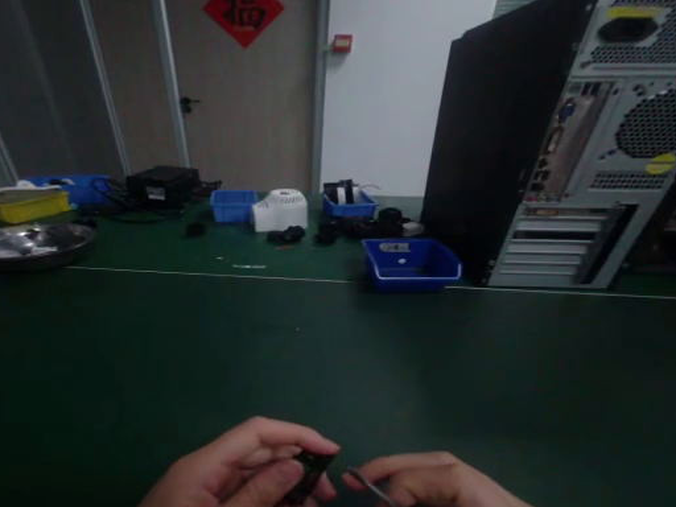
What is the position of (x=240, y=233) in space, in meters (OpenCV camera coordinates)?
(-0.194, -0.053, 0.808)

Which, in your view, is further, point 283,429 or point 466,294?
point 466,294

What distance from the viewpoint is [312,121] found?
9.970ft

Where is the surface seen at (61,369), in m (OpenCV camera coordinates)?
(-0.377, 0.209, 0.503)

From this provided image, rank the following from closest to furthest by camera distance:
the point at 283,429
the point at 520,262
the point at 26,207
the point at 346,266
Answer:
1. the point at 283,429
2. the point at 520,262
3. the point at 346,266
4. the point at 26,207

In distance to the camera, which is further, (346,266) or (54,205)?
(54,205)

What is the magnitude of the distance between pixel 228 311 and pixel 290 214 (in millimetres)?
335

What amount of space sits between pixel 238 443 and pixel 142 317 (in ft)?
1.35

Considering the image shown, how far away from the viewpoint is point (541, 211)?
0.55 m

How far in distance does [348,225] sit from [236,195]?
0.31m

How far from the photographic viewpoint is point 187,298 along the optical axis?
56.6 centimetres

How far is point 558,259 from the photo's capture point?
59.8cm

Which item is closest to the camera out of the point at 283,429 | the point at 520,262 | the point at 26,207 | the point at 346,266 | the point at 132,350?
the point at 283,429

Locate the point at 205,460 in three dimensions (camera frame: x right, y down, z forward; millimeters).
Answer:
(-66, 137, 185)

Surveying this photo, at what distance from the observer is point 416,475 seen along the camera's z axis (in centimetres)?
17.2

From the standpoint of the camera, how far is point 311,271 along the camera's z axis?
636 mm

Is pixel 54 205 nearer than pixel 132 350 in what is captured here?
No

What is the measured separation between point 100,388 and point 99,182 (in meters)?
0.76

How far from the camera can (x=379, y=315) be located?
57.4cm

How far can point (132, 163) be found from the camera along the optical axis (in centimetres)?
341.0

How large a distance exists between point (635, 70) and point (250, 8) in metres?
3.07

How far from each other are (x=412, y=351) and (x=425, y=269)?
0.17 m

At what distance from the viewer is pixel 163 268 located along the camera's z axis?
62.5cm
